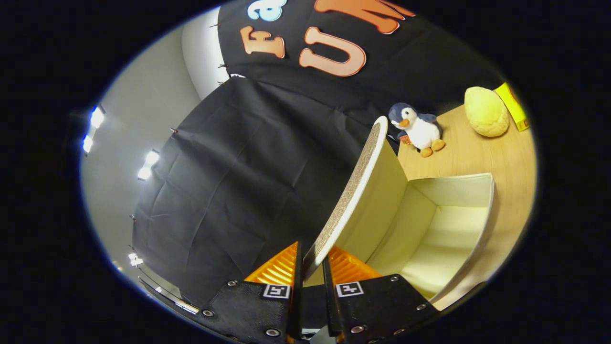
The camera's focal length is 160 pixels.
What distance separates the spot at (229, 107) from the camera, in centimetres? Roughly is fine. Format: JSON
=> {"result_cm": 98}
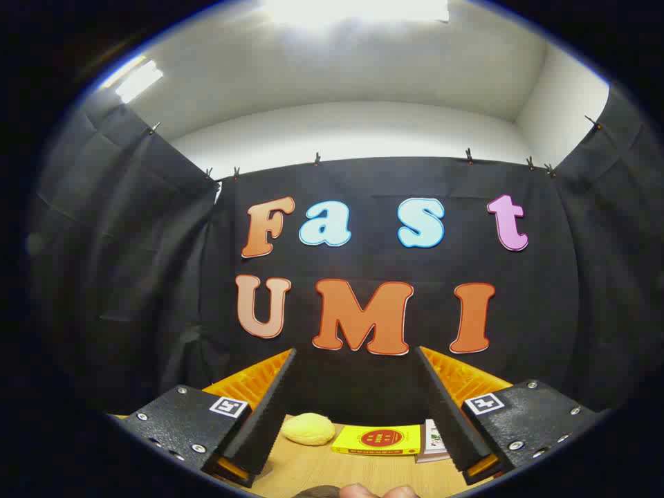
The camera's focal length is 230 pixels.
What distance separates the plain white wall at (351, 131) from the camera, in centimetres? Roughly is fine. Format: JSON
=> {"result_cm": 171}
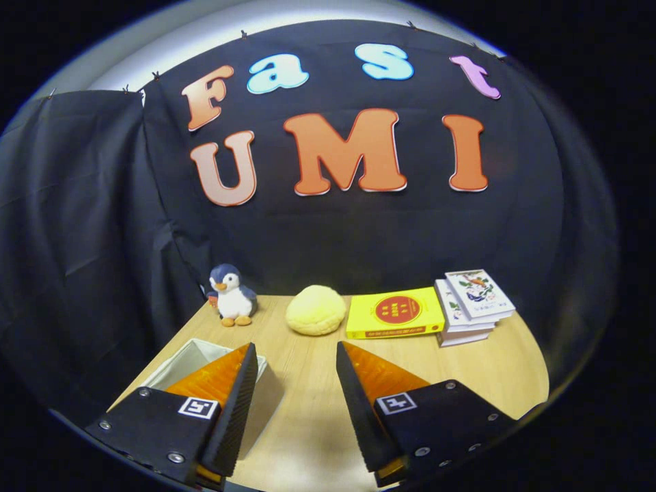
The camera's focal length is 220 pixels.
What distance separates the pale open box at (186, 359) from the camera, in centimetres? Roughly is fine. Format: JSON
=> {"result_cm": 34}
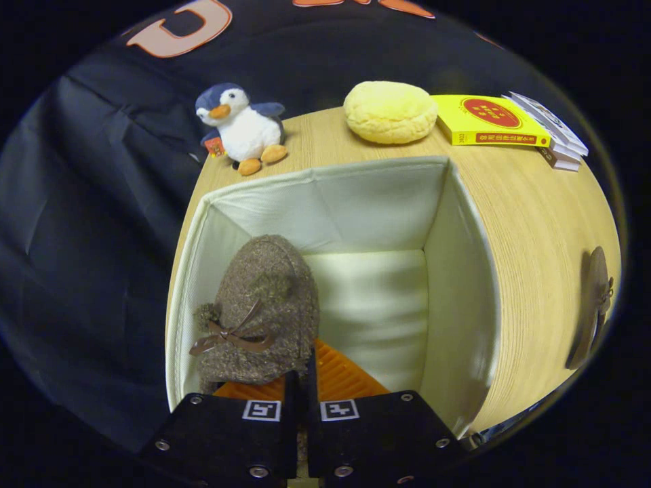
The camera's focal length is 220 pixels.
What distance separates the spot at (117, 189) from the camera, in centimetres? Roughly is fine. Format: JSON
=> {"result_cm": 50}
